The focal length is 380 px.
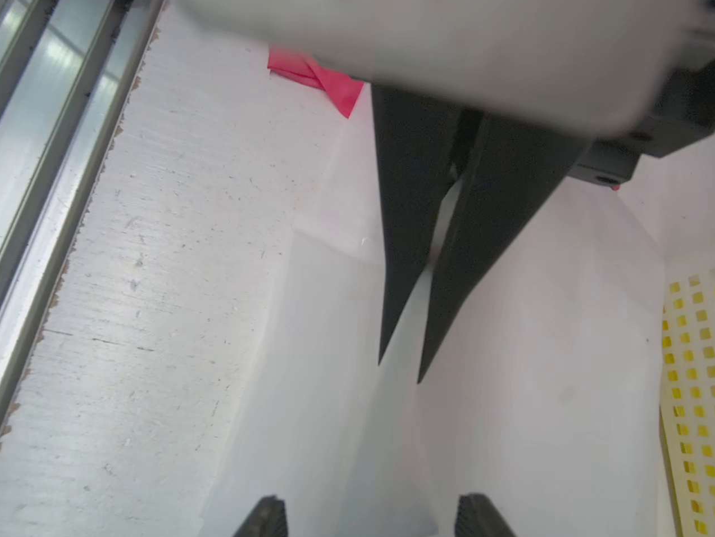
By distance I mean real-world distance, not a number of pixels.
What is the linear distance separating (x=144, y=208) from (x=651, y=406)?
355 mm

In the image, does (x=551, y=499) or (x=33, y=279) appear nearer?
(x=33, y=279)

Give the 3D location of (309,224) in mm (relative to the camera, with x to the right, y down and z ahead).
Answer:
(-28, -23, 217)

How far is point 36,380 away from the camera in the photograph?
14.9 centimetres

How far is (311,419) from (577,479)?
177 millimetres

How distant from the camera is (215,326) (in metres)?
0.182

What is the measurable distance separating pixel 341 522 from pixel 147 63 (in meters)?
0.249

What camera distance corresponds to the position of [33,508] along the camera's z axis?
0.449 ft

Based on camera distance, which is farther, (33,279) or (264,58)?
(264,58)

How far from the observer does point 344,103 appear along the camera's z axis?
249 mm

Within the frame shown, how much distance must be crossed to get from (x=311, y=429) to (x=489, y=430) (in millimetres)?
110

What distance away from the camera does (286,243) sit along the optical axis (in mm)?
208

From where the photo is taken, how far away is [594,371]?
0.894ft

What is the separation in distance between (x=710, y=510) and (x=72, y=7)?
0.471m

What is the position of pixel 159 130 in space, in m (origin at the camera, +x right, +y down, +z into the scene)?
(-0.108, -0.069, 0.199)

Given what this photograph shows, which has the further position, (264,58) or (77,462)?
(264,58)

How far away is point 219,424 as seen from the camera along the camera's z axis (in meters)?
0.171

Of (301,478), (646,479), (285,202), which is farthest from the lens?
(646,479)

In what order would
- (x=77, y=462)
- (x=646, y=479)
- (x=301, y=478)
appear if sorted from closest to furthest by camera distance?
(x=77, y=462)
(x=301, y=478)
(x=646, y=479)

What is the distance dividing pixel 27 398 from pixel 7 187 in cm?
9.1

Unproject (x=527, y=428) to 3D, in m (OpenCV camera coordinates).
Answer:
(0.103, 0.092, 0.238)

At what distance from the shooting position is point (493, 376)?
23.8cm

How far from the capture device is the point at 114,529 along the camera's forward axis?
0.145 metres
